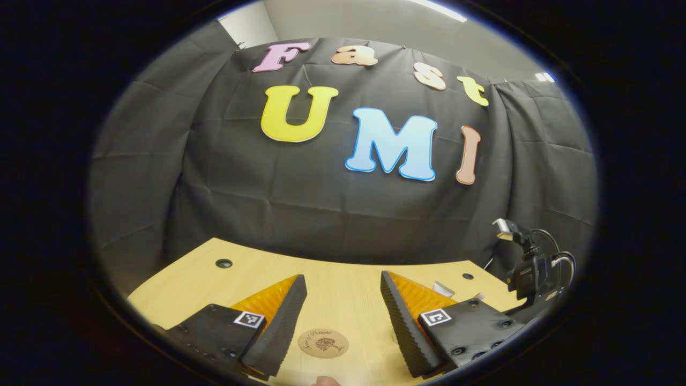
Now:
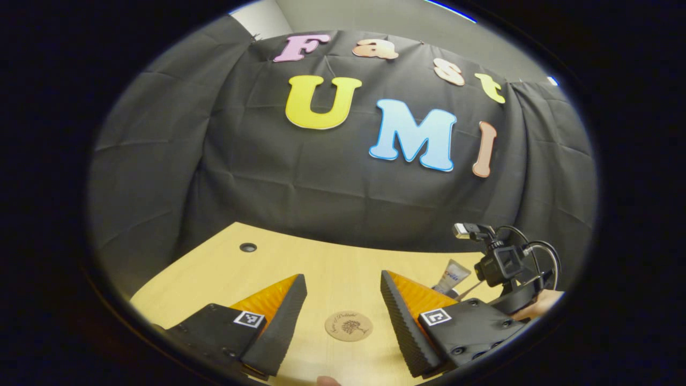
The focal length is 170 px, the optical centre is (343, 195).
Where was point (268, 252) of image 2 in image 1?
[243, 268]
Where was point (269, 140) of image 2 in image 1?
[245, 154]
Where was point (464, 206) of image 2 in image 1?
[449, 215]
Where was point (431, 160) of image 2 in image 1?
[411, 169]
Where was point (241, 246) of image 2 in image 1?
[217, 262]
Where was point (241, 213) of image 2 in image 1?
[219, 229]
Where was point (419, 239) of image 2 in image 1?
[402, 252]
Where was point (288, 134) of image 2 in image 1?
[264, 148]
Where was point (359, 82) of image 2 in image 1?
[335, 91]
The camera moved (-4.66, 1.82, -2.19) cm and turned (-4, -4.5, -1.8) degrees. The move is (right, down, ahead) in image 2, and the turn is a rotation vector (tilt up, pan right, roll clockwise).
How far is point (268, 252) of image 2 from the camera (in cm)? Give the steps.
Match in image 1: (243, 268)
Lens distortion: too large to triangulate
Depth by eye: about 48.5 cm
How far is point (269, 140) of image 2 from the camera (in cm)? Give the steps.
Match in image 1: (245, 154)
Lens distortion: too large to triangulate
Depth by eye: about 74.0 cm
